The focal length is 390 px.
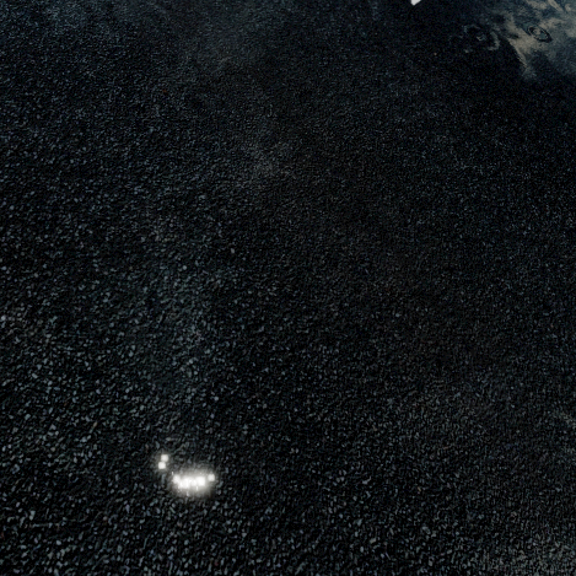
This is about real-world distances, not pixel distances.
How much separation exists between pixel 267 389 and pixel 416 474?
51 centimetres

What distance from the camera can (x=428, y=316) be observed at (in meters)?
1.46

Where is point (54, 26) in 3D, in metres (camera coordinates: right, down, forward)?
(-1.03, -1.15, 1.62)

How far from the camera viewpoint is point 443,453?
1264 mm

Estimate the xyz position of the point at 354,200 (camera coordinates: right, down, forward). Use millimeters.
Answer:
(272, -365, 1605)

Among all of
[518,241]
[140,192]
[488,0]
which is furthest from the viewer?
[488,0]

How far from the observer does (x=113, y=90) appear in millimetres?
1546

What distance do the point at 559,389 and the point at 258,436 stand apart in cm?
110

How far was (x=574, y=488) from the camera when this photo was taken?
52.0 inches

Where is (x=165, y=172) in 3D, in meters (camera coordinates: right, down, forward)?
(-0.46, -0.44, 1.44)

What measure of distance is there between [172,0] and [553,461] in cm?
254

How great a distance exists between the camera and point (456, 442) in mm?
1287

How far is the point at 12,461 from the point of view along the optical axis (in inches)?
39.0

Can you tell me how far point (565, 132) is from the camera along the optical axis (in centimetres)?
219

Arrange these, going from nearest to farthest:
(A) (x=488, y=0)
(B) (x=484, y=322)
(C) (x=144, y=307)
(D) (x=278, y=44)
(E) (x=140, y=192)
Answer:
(C) (x=144, y=307) < (E) (x=140, y=192) < (B) (x=484, y=322) < (D) (x=278, y=44) < (A) (x=488, y=0)

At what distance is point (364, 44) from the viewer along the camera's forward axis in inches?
82.7

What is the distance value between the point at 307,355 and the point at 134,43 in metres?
1.58

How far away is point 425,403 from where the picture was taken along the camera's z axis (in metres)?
1.32

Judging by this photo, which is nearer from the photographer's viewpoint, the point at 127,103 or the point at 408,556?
the point at 408,556

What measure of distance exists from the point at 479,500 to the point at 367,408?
409mm

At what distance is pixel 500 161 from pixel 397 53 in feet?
2.79

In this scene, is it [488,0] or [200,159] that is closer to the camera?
[200,159]

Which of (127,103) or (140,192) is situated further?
(127,103)
